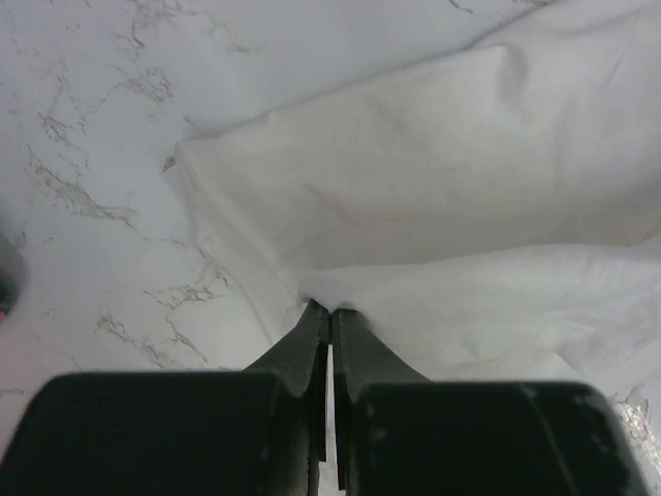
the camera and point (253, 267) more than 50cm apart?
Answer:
no
